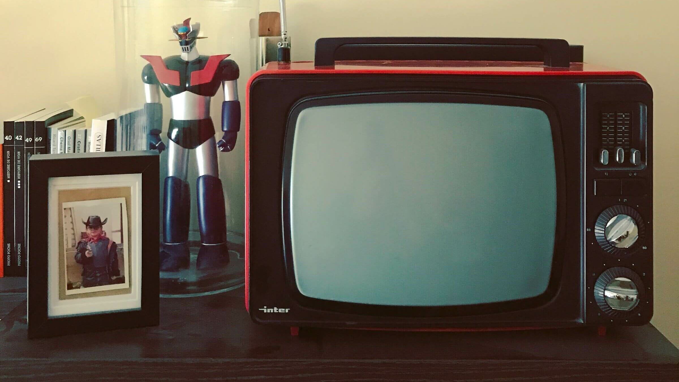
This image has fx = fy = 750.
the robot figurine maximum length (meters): 0.264
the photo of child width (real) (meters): 0.058
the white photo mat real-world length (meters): 0.128
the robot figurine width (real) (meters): 0.089
